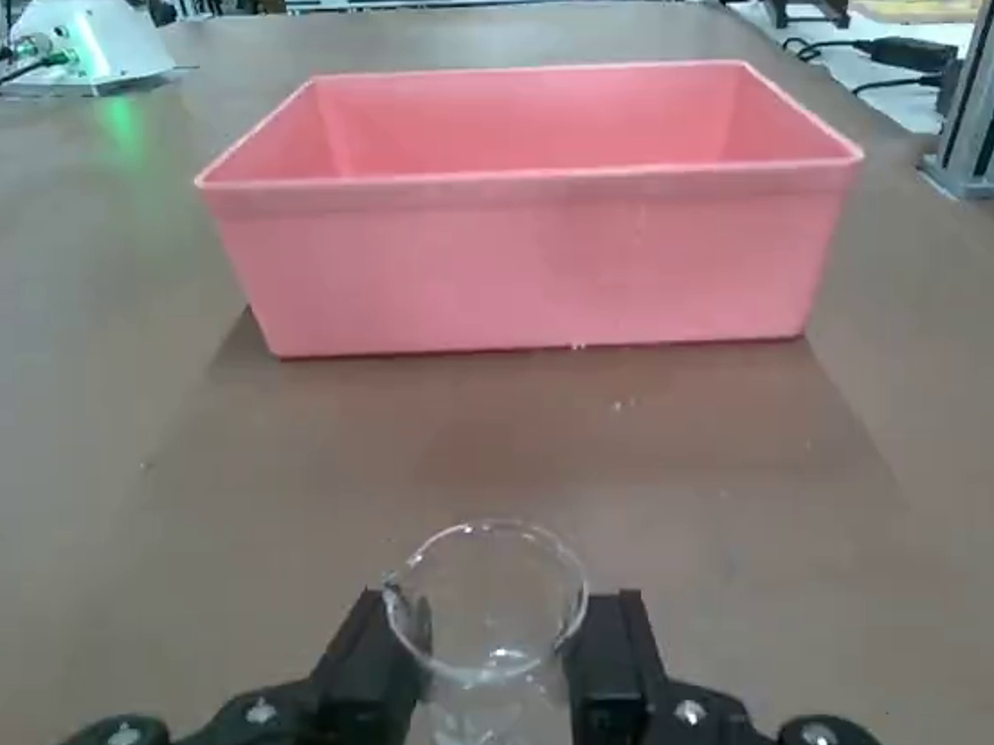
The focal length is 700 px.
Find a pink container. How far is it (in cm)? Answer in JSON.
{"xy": [532, 198], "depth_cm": 32.8}
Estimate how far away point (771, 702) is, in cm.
21.8
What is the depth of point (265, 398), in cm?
36.1
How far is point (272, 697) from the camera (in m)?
0.108
